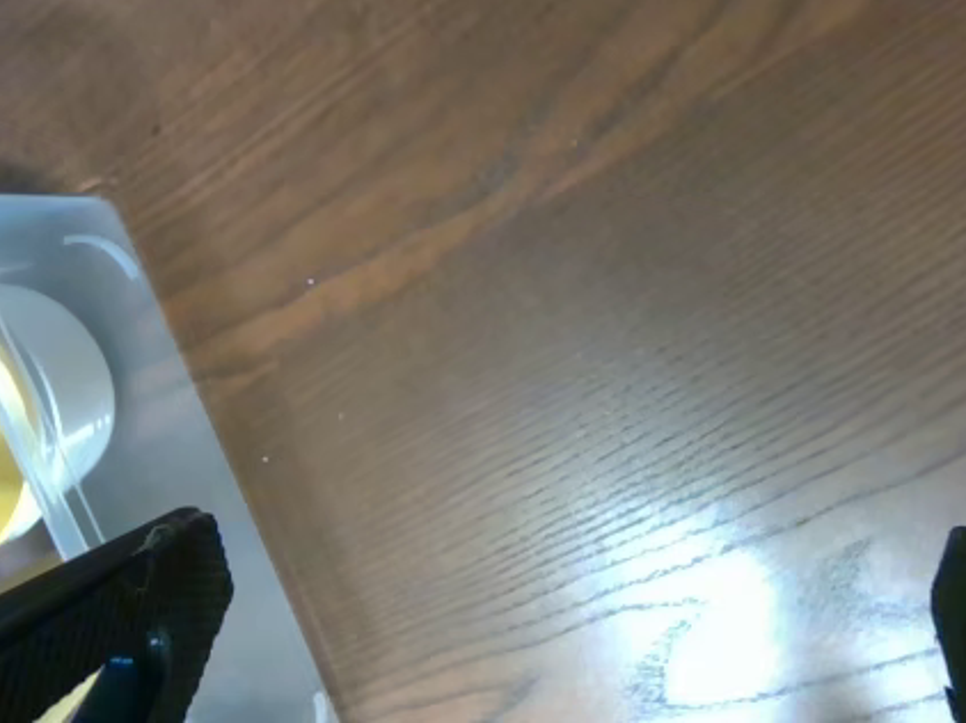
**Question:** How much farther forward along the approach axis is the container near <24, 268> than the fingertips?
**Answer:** I'd say 177 millimetres.

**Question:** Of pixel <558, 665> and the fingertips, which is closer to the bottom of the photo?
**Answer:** Pixel <558, 665> is nearer the bottom of the photo than the fingertips.

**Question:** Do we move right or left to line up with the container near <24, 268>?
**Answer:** Hmm, left.

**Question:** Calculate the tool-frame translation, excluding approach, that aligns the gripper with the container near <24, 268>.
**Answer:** Move 201 millimetres to the left and 27 millimetres down.

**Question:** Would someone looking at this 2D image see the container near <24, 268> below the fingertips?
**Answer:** No.

